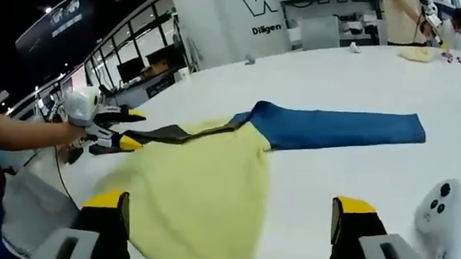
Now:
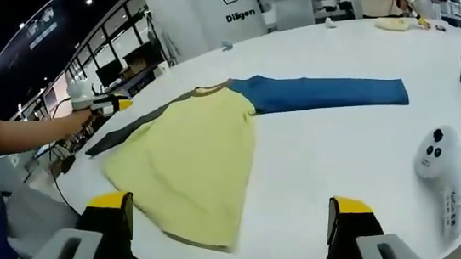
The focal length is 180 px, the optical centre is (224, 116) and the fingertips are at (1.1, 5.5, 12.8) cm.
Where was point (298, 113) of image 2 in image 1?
[315, 151]
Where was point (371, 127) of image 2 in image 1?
[382, 172]
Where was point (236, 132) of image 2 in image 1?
[247, 172]
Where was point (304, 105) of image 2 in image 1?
[323, 143]
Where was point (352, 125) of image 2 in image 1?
[364, 168]
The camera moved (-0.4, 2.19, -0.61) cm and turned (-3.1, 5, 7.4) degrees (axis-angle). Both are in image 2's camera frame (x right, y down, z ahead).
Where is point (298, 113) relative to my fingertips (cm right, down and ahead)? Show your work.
In image 1: (315, 151)
Lens distortion: too large to triangulate
Depth by eye: about 29.2 cm
Right of the camera: about 12.6 cm
Down from the camera: about -0.5 cm
From the fingertips = (right, down, depth) - fingertips = (12.6, -0.5, 29.2) - (1.1, 5.5, 12.8) = (11.5, -6.0, 16.4) cm
If I closed now, would that point be between the fingertips? no
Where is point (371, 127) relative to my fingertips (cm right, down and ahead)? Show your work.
In image 1: (382, 172)
Lens distortion: too large to triangulate
Depth by eye: about 19.4 cm
Right of the camera: about 20.9 cm
Down from the camera: about 1.6 cm
From the fingertips = (right, down, depth) - fingertips = (20.9, 1.6, 19.4) - (1.1, 5.5, 12.8) = (19.8, -3.9, 6.6) cm
If I closed now, would that point be between the fingertips? no
